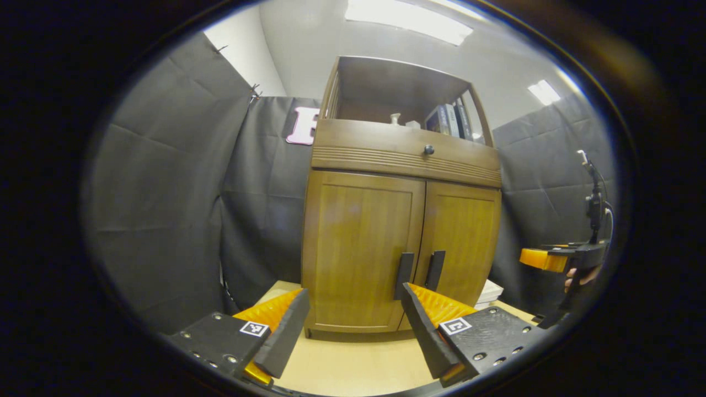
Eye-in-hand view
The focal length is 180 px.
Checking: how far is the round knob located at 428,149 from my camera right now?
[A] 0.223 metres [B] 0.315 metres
B
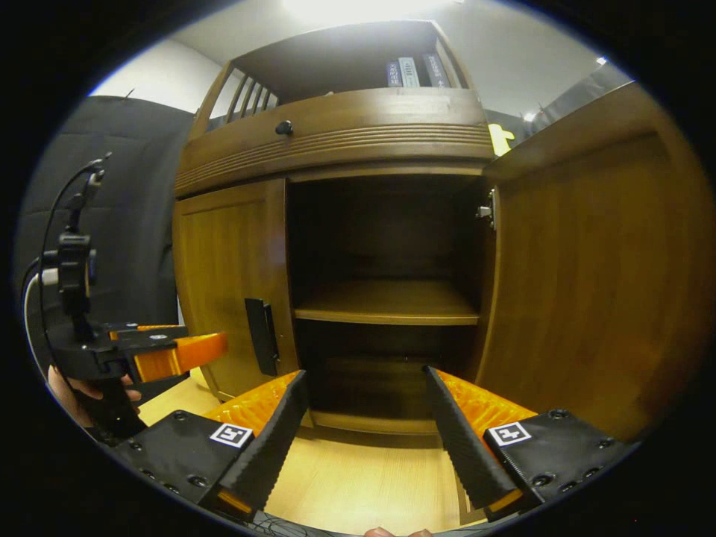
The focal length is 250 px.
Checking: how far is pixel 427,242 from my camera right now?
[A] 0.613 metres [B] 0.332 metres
A
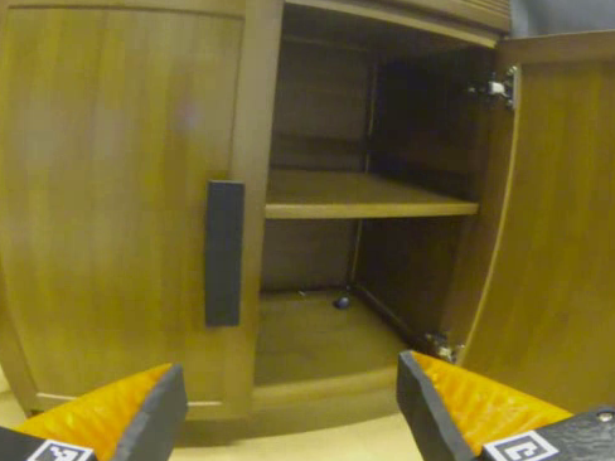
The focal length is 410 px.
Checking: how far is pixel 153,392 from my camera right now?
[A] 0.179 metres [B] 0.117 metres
B
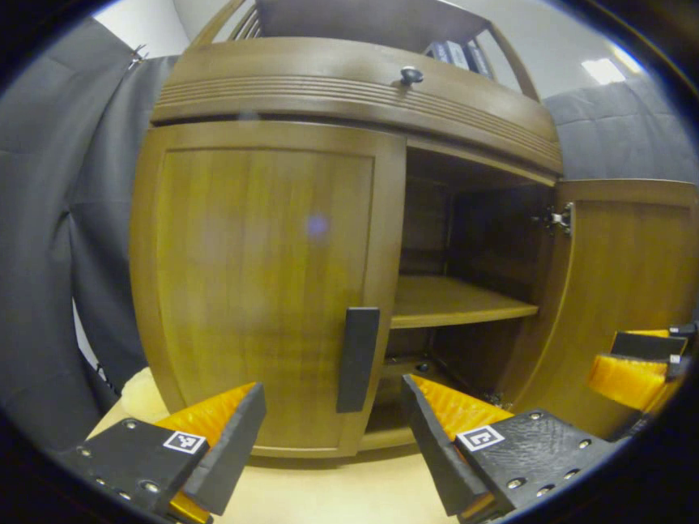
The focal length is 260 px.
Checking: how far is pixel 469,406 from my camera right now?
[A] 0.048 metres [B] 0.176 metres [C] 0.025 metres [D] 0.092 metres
D
